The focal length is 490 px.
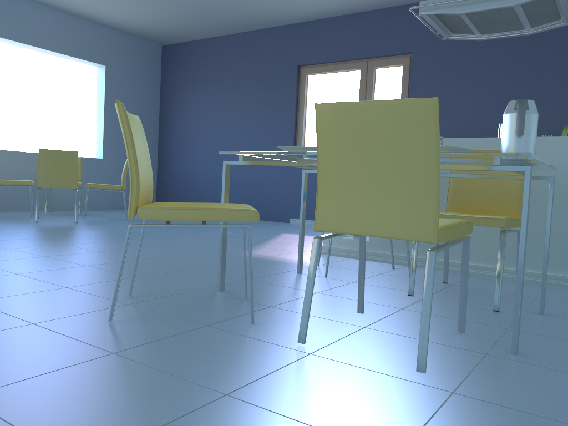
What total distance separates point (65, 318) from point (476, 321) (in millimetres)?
1426

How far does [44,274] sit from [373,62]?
444 centimetres

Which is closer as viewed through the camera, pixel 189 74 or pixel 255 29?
pixel 255 29

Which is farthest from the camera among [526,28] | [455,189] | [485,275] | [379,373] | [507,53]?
[507,53]

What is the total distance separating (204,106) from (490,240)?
5.07m

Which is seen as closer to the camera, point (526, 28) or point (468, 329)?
point (468, 329)

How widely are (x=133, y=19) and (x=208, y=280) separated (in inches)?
202

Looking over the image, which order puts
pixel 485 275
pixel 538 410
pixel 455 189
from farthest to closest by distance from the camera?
pixel 485 275 > pixel 455 189 > pixel 538 410

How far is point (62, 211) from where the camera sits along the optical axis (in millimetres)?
6314

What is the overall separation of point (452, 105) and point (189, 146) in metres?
3.78

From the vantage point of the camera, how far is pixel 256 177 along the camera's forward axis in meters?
6.52

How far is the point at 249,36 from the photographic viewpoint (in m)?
6.55

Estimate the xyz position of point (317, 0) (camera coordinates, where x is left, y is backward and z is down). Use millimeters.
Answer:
(-359, -5354, -2315)

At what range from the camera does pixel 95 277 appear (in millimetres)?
2244

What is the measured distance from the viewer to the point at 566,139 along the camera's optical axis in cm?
260

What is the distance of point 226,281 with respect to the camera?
2312mm

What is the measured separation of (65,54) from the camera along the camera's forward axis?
623 cm

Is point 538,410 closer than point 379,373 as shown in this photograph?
Yes

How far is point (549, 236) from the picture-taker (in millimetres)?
1949

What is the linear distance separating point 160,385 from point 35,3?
6181 mm

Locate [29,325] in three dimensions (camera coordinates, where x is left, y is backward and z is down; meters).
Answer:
(0.77, -1.49, 0.34)

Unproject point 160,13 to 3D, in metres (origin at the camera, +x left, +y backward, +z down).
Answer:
(1.52, -6.04, -2.45)

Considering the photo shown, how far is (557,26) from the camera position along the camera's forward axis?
314cm
